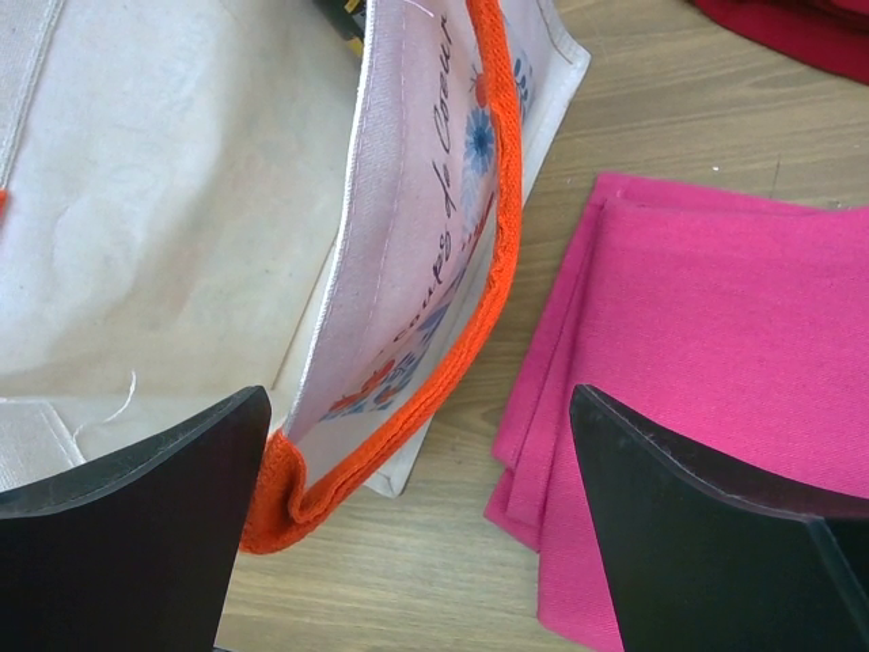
**Question:** To bring the pink cloth at (710,306) to the middle of the view, should the viewport pan left or right?
**Answer:** right

**Question:** Relative to the canvas bag at (204,245), is steering to the left a move away from or toward it?
**Answer:** toward

**Question:** Suppose you stand behind the camera facing the same way. Which shoulder, left or right, is the pink cloth at (710,306) closer to?
**Answer:** right

